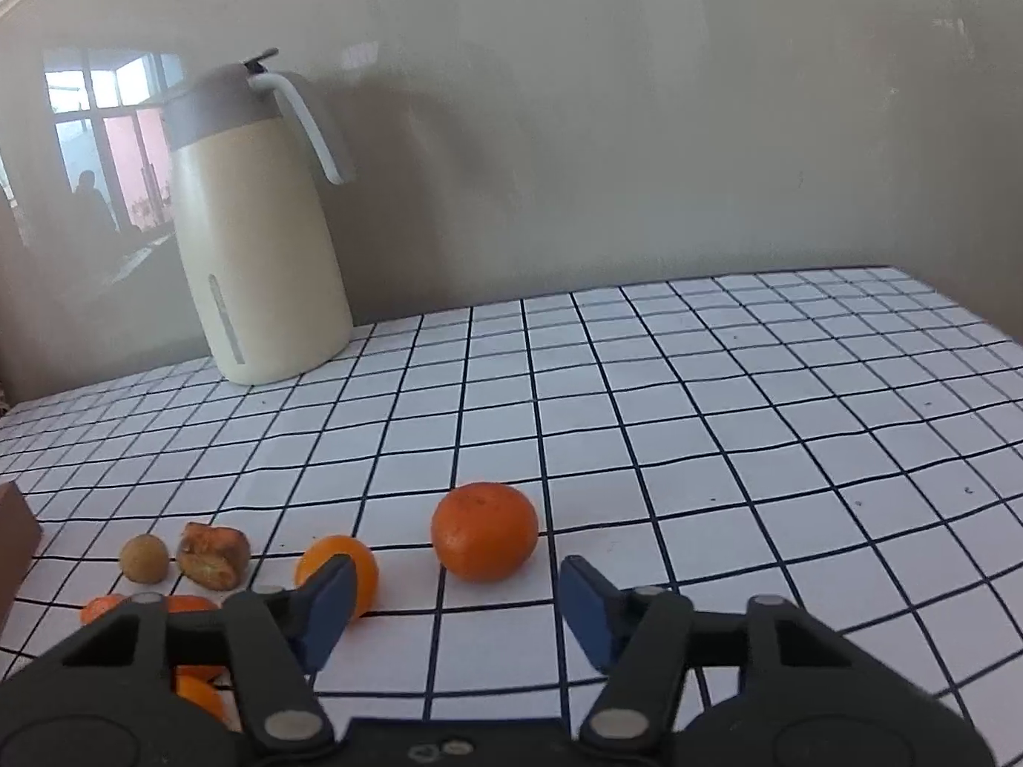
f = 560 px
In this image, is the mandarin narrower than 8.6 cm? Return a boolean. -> true
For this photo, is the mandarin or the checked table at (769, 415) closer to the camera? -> Of the mandarin and the checked table, the camera is closer to the mandarin.
